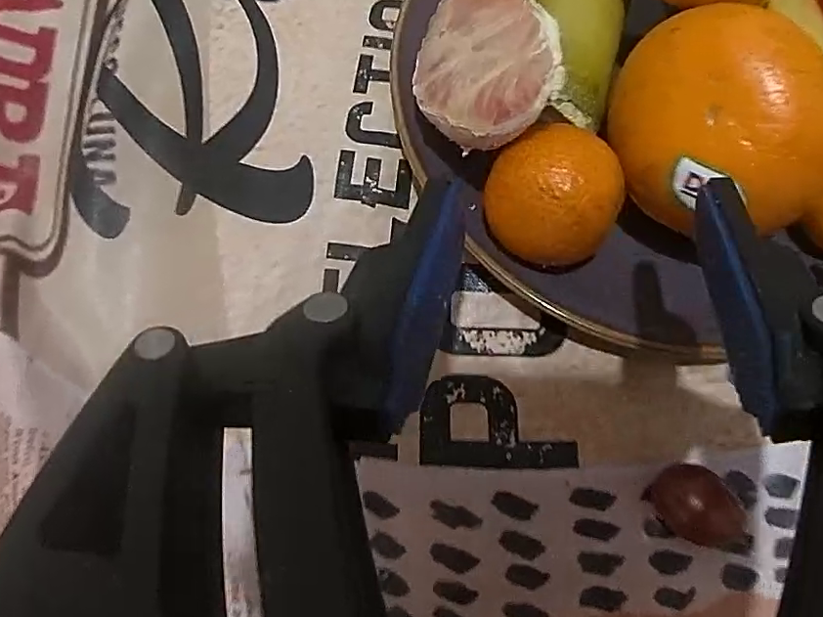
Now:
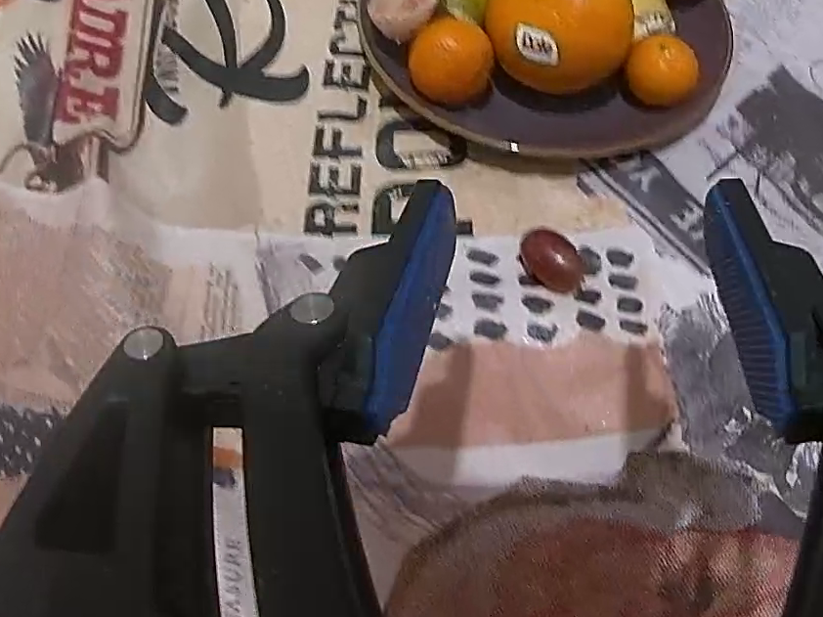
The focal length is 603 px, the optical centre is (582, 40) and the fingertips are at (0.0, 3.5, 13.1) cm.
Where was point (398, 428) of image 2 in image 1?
out of view
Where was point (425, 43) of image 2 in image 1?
[519, 173]
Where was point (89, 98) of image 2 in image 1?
out of view
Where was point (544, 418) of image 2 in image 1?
out of view
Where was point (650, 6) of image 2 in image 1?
out of view
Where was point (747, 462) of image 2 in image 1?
out of view
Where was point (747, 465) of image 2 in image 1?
out of view
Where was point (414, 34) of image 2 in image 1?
[500, 151]
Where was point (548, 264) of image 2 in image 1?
[687, 511]
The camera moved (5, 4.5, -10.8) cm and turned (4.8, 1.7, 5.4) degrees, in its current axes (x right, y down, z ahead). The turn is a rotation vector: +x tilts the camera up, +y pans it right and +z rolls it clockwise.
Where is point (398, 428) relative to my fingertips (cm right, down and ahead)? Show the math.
Same point in image 1: out of view, so can't triangulate
Estimated depth: about 16.4 cm
Right of the camera: about -6.2 cm
Down from the camera: about 13.0 cm
From the fingertips = (right, down, depth) - fingertips = (-6.2, 13.0, 16.4) - (0.0, 3.5, 13.1) = (-6.2, 9.5, 3.3) cm
Between the fingers? no
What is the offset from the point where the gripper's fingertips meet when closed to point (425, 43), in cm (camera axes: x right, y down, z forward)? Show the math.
Same point in image 1: (519, 173)
Lens distortion: small
Without the rotation = (519, 173) rotated by (-4.8, -1.7, -5.4) degrees = (515, 234)
Disparity in y = 234 - 43 = 191 px
Pixels from centre = 234 - 40 = 194 px
Depth = (focal length * move down - pixels from centre * move ahead) / disparity = (603 * 4.5 - 194 * (-10.8)) / 191 = (2713.5 - (-2095.2)) / 191 = 4808.7 / 191 = 25.2 cm
Right of the camera = (x - centre x) * depth / focal length = (425 - 582) * 25.2 / 603 = -6.6 cm
Down from the camera = (y - centre y) * depth / focal length = (43 - 40) * 25.2 / 603 = 0.1 cm
From the fingertips = (right, down, depth) - fingertips = (-6.6, 0.1, 25.2) - (0.0, 3.5, 13.1) = (-6.6, -3.4, 12.1) cm
Between the fingers? no
